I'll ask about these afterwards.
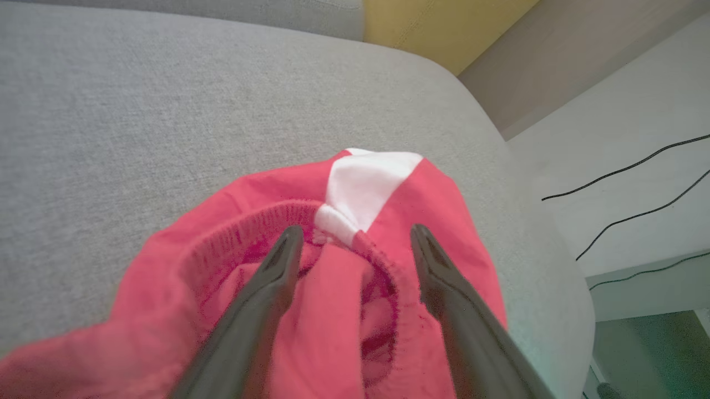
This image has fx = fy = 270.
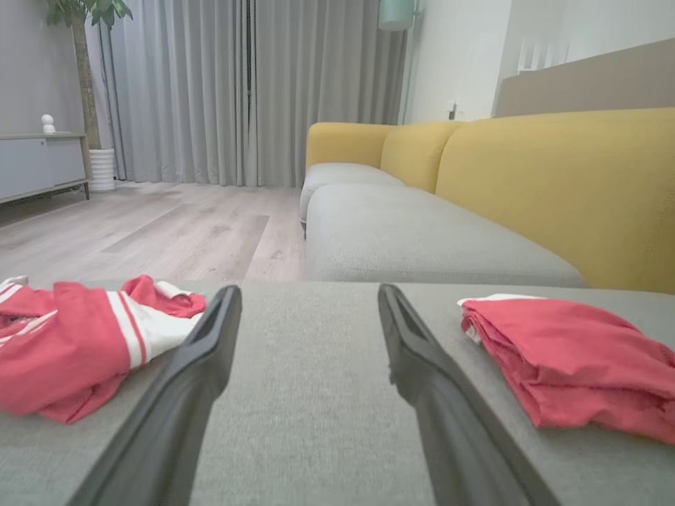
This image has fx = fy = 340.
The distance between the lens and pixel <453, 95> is 93.2in.
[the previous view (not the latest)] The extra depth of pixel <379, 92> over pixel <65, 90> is 7.4in.
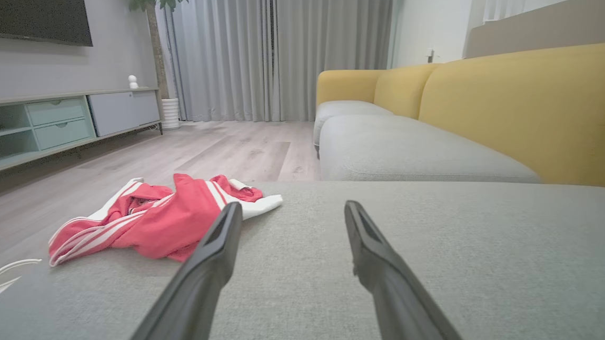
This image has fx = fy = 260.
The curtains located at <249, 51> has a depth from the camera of 142.9in.
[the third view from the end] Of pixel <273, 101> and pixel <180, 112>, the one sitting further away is pixel <273, 101>.
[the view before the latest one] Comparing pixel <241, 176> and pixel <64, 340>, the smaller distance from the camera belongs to pixel <64, 340>.
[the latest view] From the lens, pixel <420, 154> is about 30.0in away.
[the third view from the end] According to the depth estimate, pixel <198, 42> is 8.1in from the camera.
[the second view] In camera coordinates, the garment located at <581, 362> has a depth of 9.9in.
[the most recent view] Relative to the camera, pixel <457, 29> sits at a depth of 73.4in.
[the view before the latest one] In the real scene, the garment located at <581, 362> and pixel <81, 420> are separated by 14.1in, point to point.
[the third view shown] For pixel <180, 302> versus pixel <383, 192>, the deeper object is pixel <383, 192>.
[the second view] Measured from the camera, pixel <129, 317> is 10.1in away.
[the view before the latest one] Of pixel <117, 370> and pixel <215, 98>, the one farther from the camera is pixel <215, 98>.
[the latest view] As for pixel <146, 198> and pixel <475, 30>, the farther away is pixel <475, 30>.
